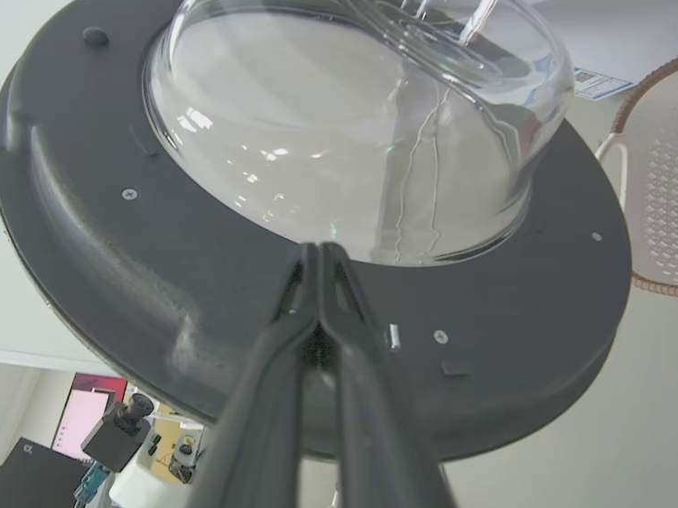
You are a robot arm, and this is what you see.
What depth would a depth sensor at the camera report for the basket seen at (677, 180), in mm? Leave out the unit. 532
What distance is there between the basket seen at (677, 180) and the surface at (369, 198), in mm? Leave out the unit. 481
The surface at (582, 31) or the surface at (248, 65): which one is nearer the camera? surface at (248, 65)
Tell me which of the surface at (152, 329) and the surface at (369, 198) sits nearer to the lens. surface at (152, 329)
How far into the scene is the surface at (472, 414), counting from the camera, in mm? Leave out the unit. 218
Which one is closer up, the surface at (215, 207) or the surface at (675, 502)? surface at (215, 207)
